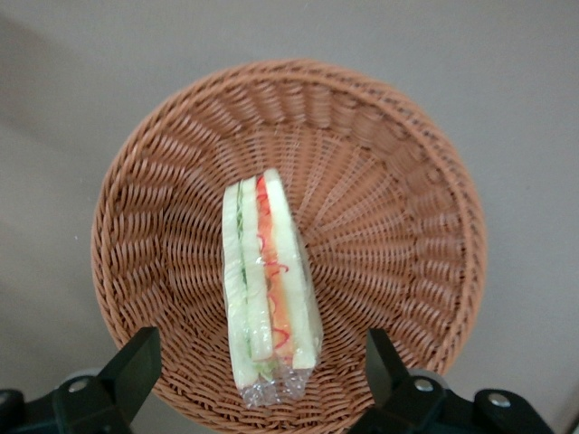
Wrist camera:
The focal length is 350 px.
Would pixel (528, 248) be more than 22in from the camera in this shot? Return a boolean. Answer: false
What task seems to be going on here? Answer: The gripper seems to be either picking a sandwich out of a basket or has just placed it there.
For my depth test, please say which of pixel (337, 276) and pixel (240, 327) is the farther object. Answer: pixel (337, 276)
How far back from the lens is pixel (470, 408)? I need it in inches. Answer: about 3.9in
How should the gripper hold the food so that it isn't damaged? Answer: Gently, without squashing it
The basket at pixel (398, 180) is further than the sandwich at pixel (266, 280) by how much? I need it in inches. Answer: about 2.9in
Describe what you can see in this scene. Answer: A round woven brown container sits on a plain grey surface, with a wrapped item of white bread and red and green filling lying inside it. Two black gripper fingers reach in from the bottom edge of the view. Nothing else is inside the container.
